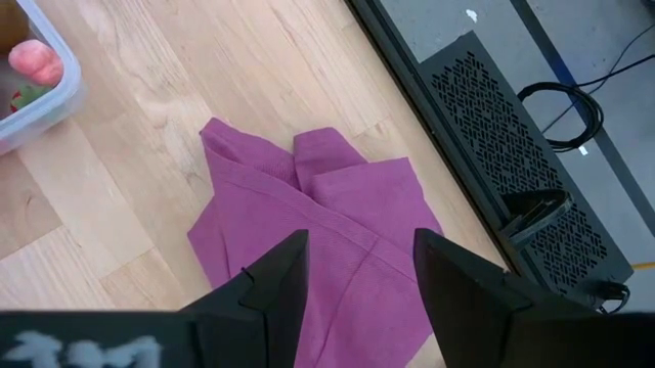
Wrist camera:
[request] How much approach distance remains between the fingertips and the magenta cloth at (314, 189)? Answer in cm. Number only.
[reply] 14.1
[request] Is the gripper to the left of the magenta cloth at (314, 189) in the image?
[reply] Nope.
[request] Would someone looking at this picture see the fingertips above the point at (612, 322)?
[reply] Yep.
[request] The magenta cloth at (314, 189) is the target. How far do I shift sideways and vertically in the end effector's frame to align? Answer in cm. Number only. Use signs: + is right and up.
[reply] (-2.2, -3.6)
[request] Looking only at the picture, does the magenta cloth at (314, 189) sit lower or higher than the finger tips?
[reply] Higher.
